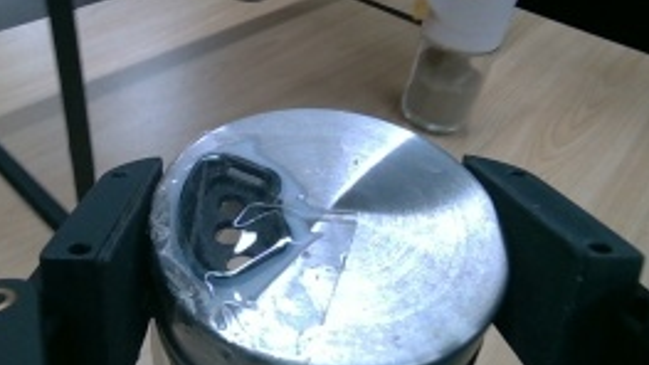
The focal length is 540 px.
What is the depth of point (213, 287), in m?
0.075
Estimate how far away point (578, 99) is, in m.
0.610
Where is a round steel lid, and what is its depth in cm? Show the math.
Pixel: (329, 242)
Endpoints: (159, 273), (504, 273)
Apparent size = 504 - 159 = 345 px
Actual size ≈ 5.0 cm
Distance = focal length × actual size / apparent size = 540 × 5.0 / 345 = 7.8 cm
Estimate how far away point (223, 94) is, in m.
0.570
